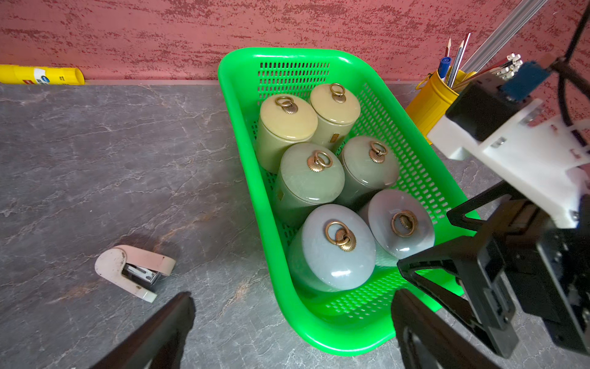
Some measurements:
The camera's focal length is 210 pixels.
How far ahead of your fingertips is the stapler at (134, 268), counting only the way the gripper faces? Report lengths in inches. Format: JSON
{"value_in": 3.8}
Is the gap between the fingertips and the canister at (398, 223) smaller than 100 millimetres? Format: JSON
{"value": false}
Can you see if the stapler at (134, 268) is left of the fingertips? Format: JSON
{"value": true}
